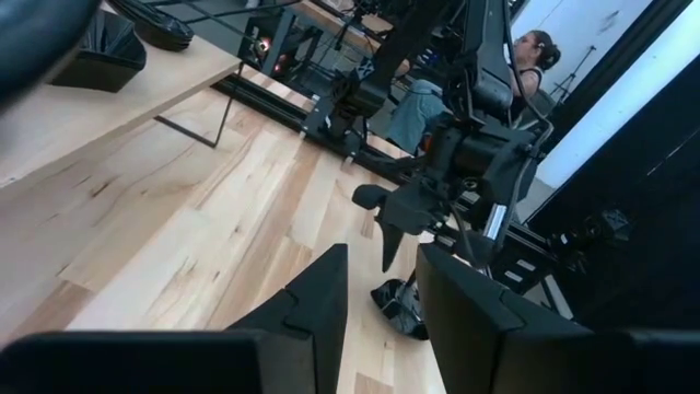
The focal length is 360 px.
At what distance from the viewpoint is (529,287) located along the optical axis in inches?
32.99

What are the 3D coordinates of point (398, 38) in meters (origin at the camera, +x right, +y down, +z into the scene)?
(0.077, -0.271, 0.590)

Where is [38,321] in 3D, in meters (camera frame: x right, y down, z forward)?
(-0.252, 0.097, 0.282)

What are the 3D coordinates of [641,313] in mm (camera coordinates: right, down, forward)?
(1588, 618, 1925)

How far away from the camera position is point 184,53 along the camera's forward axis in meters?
0.414

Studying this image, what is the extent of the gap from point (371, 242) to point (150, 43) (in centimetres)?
39.1

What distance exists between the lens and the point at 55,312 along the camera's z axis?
291 mm

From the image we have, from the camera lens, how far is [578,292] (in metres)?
2.335

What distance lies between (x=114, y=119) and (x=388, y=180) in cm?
53.5

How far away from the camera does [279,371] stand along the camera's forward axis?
41 millimetres

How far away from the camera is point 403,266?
55.7 cm

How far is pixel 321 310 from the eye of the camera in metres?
0.065

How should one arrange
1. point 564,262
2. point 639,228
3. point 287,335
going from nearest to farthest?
1. point 287,335
2. point 564,262
3. point 639,228

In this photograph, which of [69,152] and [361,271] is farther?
[361,271]

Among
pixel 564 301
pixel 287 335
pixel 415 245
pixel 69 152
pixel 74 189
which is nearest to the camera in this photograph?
pixel 287 335

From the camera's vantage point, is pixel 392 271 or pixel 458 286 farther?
pixel 392 271

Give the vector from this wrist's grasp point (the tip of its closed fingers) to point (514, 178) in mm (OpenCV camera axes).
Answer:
(162, -42, 265)

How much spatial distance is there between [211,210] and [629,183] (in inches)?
106.91

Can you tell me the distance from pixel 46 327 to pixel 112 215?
0.443 ft

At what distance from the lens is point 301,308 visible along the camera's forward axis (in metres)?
0.066

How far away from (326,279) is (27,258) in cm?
36.8

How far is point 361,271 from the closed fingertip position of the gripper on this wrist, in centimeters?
40.2

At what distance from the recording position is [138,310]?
12.73 inches

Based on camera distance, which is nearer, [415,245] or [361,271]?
[361,271]

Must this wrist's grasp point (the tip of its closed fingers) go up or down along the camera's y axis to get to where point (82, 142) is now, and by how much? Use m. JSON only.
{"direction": "up", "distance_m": 0.060}

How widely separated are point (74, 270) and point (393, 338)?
13.54 inches

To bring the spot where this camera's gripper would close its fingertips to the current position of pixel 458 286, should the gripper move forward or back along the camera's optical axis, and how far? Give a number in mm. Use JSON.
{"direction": "back", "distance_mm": 34}
